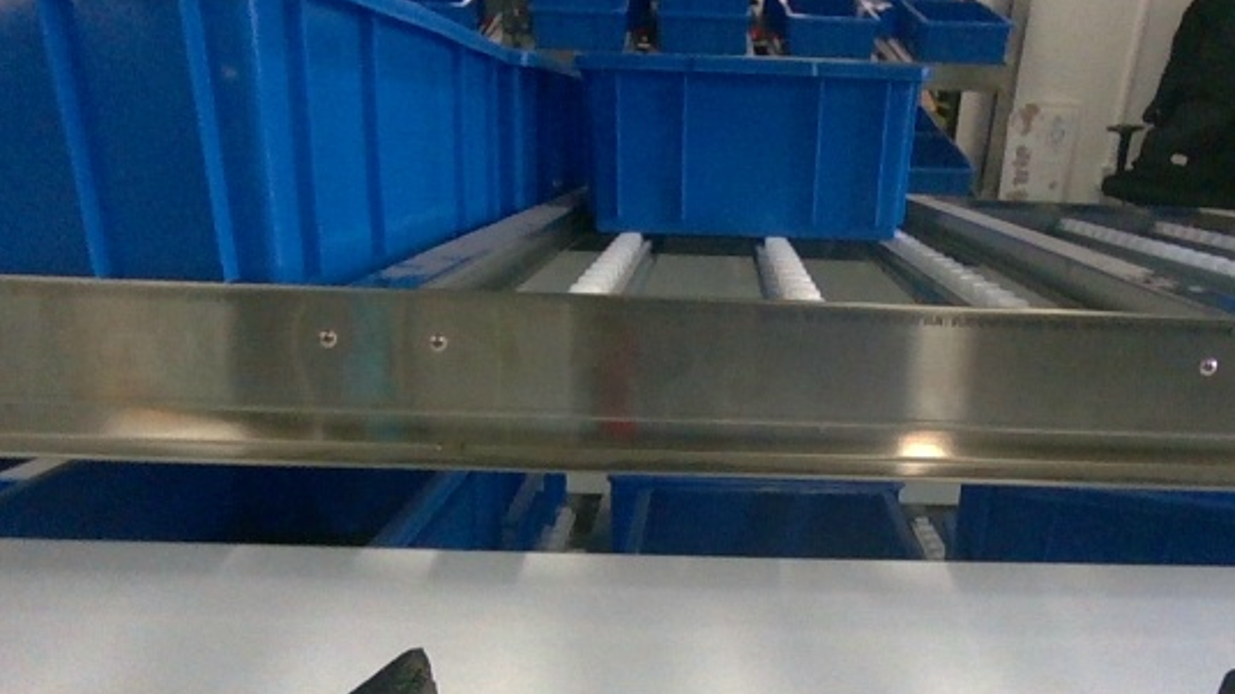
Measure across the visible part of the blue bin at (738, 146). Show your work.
Physical size ≈ 32.5 cm
Opposite edges: (591, 143), (909, 151)
Apparent size = √((909 - 591)² + (151 - 143)²) = 318 px
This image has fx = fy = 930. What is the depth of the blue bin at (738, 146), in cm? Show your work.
Distance = focal length · physical size / apparent size = 930 · 32.5 / 318 = 95.0 cm
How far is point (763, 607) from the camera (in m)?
0.547
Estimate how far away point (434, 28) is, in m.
0.658
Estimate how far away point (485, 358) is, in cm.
48.5
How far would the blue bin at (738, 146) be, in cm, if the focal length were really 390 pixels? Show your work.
Distance = focal length · physical size / apparent size = 390 · 32.5 / 318 = 39.9 cm
